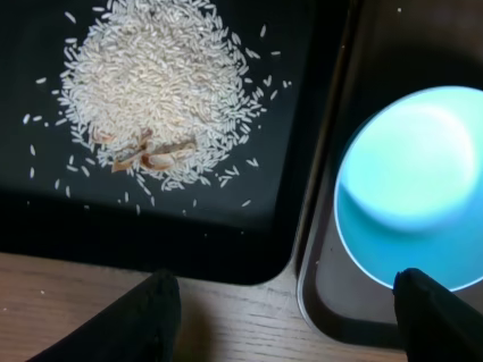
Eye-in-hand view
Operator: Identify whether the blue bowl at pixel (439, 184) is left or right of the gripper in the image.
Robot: From what I can see, right.
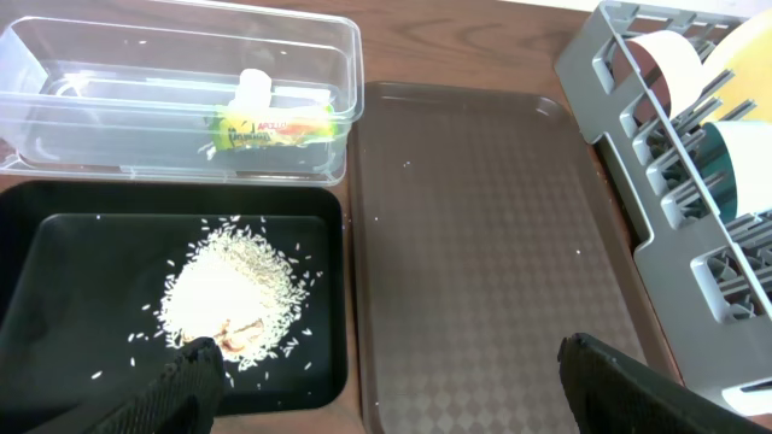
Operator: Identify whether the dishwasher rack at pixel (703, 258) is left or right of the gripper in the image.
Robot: From what I can see, right.
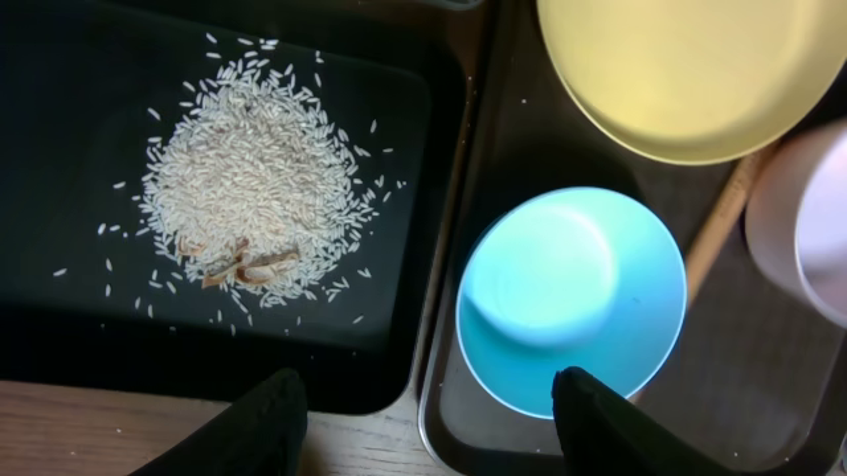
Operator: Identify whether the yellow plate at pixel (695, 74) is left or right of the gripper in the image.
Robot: From what I can see, right.
